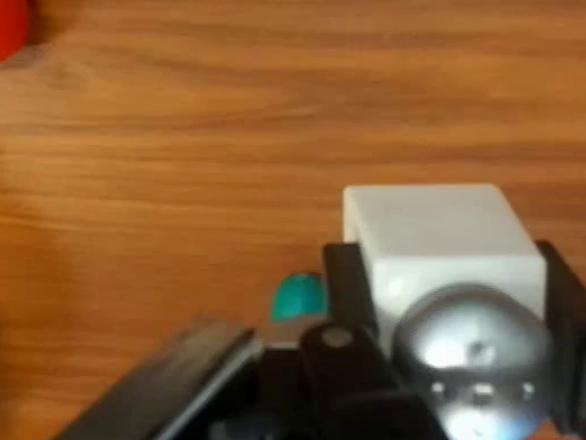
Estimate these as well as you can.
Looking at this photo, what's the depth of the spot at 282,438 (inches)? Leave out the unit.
4.7

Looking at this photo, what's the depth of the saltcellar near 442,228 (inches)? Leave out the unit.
6.3

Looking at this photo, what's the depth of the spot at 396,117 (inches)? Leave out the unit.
12.8

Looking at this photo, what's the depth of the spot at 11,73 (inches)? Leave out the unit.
14.7

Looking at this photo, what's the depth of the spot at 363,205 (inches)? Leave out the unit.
6.8

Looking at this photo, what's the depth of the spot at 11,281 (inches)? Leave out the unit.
16.5

